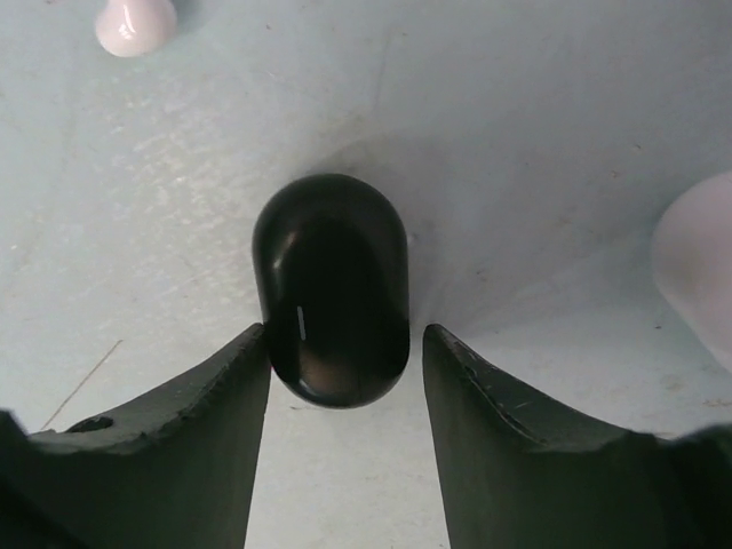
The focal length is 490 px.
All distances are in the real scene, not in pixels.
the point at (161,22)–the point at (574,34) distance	9.5 centimetres
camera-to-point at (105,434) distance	7.0 centimetres
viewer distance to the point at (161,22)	10.8 centimetres
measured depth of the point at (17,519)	4.1 centimetres
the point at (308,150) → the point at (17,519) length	10.3 centimetres
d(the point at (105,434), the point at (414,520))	14.9 centimetres
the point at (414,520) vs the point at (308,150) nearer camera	the point at (308,150)
